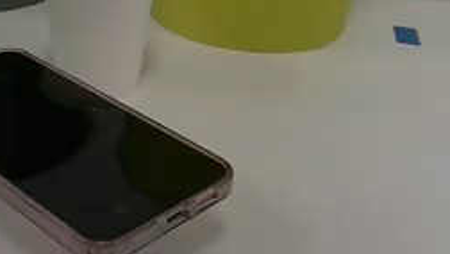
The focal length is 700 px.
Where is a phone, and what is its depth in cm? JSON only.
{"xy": [99, 177], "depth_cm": 28.2}
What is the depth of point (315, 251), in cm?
31.6
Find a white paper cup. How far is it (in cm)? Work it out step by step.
Position in the image: (99, 2)
Opposite edges: (48, 3), (148, 21)
Span in the image = √((148 − 48)² + (21 − 3)²) = 102 px
True span ≈ 5.9 cm
Depth = focal length × true span ÷ span in the image = 700 × 5.9 ÷ 102 = 40.5 cm
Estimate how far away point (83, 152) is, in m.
0.298
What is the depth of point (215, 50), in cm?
50.3
